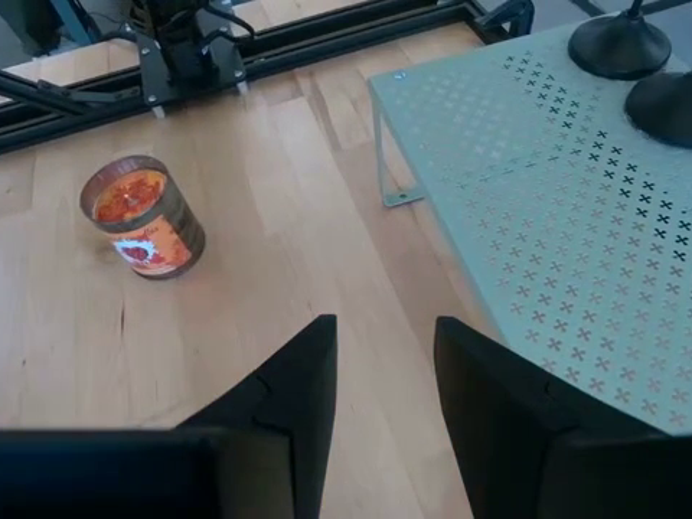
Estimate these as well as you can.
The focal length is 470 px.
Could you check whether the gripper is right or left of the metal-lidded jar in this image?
right
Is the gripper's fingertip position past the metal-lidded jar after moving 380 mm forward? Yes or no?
Yes
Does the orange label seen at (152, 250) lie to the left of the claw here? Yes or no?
Yes
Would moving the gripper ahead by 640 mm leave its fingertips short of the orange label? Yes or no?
No
